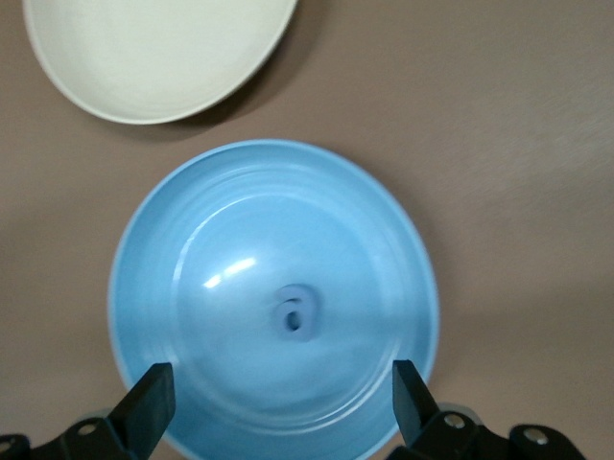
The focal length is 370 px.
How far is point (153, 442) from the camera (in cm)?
12.7
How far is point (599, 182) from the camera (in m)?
0.201
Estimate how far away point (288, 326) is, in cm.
23.3
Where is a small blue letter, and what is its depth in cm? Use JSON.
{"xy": [295, 315], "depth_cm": 23.4}
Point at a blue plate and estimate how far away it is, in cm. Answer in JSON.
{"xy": [192, 241], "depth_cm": 24.4}
